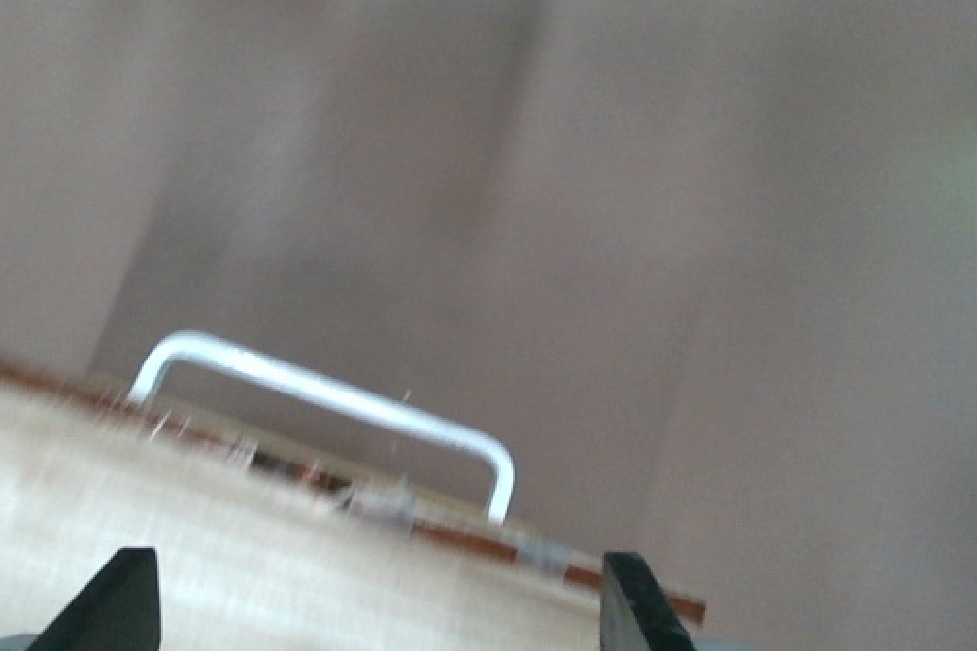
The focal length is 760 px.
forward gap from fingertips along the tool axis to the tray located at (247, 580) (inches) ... 6.7
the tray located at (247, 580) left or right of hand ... left
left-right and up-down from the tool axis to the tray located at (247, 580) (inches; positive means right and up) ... -2.8, -3.0
